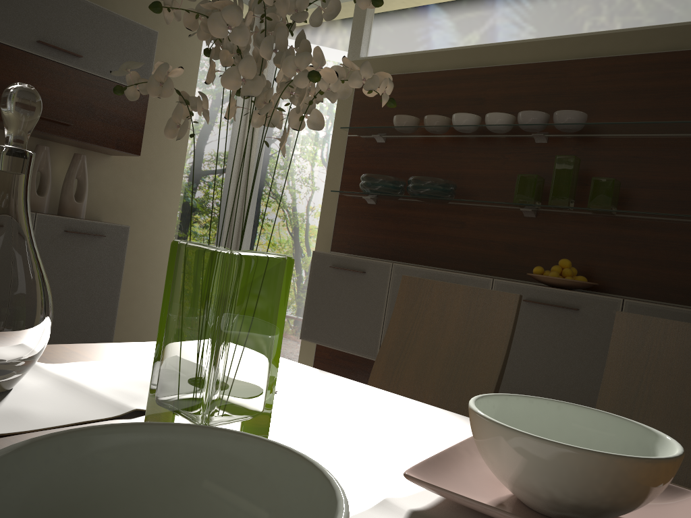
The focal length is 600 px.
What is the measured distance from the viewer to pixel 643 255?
2900mm

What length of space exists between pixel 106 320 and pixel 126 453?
351cm

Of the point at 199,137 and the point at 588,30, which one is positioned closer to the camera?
the point at 588,30

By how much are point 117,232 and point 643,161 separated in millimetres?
2977

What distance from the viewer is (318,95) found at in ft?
2.55

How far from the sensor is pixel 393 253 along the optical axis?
150 inches

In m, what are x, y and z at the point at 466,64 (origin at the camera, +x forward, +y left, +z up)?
(3.64, -0.74, 1.18)

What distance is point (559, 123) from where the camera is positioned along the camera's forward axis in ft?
9.68

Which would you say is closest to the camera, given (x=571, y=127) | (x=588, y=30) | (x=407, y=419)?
(x=407, y=419)

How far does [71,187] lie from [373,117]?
1.94 m

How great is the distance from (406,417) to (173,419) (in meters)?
0.47

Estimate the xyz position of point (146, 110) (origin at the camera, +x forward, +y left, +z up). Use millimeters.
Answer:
(3730, 1243, 927)

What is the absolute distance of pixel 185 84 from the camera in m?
4.32

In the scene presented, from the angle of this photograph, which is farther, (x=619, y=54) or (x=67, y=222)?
(x=67, y=222)

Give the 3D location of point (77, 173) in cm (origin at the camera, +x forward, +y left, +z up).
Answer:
(360, 161, 51)

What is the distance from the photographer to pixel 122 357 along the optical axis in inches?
45.6

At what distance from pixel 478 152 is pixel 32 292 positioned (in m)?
3.02

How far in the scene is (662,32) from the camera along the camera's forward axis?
297cm

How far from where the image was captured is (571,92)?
319 cm

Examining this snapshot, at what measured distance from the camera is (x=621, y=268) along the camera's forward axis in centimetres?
296

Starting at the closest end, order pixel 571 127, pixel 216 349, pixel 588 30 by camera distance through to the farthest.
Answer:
pixel 216 349 < pixel 571 127 < pixel 588 30

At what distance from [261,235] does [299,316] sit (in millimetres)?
776
